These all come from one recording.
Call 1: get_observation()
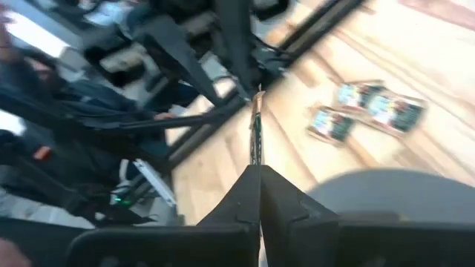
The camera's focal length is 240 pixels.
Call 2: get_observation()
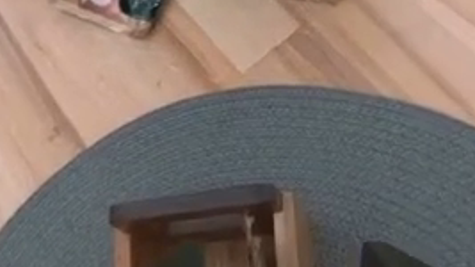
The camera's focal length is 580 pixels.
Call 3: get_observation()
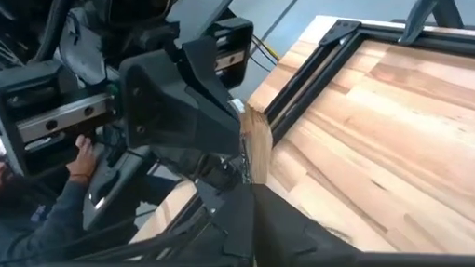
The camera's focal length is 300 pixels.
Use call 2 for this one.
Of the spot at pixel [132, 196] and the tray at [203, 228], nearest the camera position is the tray at [203, 228].
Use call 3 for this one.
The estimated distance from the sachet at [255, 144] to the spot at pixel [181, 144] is 76 millimetres.
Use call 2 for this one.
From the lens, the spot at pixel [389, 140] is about 277 millimetres away.
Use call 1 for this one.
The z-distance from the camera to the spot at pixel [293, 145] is 471 millimetres.
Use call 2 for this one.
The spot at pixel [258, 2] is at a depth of 329 millimetres.
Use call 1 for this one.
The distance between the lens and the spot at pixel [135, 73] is 225 millimetres.
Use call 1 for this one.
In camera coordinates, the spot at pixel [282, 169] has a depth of 464 millimetres.
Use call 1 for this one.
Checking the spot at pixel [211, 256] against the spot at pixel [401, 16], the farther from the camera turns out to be the spot at pixel [401, 16].
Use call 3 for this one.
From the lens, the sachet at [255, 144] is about 119 millimetres away.
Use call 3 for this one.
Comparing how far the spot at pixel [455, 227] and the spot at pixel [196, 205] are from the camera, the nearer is the spot at pixel [455, 227].
